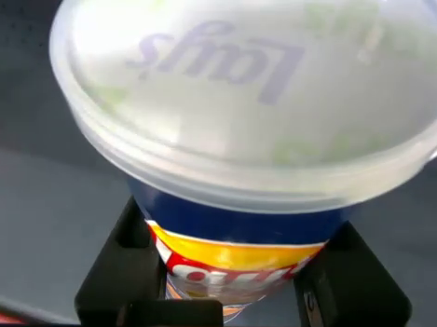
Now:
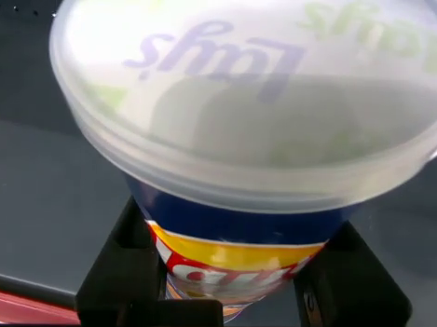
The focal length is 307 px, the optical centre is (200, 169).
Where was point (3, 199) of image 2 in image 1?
[15, 229]
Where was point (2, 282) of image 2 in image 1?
[9, 308]
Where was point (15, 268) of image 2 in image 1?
[21, 296]
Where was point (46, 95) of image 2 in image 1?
[59, 127]
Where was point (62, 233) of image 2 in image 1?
[65, 263]
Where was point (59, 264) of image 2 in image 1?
[59, 293]
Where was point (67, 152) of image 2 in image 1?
[74, 183]
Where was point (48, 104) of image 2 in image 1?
[61, 137]
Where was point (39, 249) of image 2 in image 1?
[43, 278]
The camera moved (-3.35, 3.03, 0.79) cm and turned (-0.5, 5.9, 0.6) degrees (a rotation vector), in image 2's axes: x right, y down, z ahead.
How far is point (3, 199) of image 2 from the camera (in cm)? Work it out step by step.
Match in image 1: (15, 229)
Lens distortion: small
Without the rotation = (15, 229) rotated by (0.5, -5.9, -0.6) degrees = (-30, 233)
Parallax in y = 233 - 199 = 34 px
Pixels from centre = 233 - 169 = 64 px
Depth = (focal length * move down - pixels from centre * move ahead) / parallax = (307 * 3.03 - 64 * 0.79) / 34 = (930.21 - 50.56) / 34 = 879.65 / 34 = 25.9 cm
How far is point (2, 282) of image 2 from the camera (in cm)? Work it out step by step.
Match in image 1: (9, 308)
Lens distortion: small
Without the rotation = (9, 308) rotated by (0.5, -5.9, -0.6) degrees = (-35, 317)
Parallax in x = -35 - 2 = -37 px
Pixels from centre = -35 - 200 = -235 px
Depth = (focal length * move right - pixels from centre * move ahead) / parallax = (307 * (-3.35) - (-235) * 0.79) / (-37) = (-1028.45 - (-185.65)) / (-37) = -842.8 / (-37) = 22.8 cm
